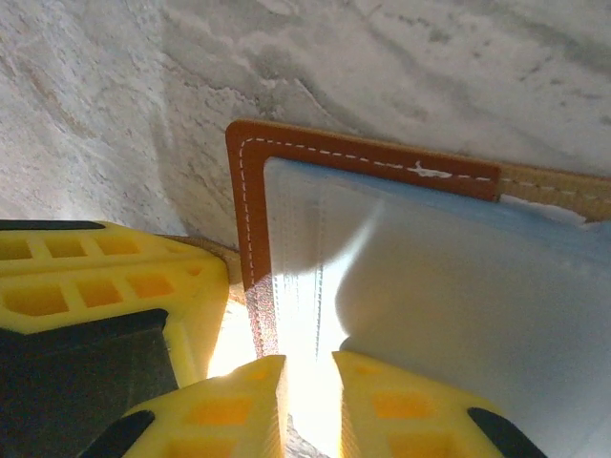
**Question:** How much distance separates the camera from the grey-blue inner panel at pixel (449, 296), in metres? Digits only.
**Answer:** 0.067

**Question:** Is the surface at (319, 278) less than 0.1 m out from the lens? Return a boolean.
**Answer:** True

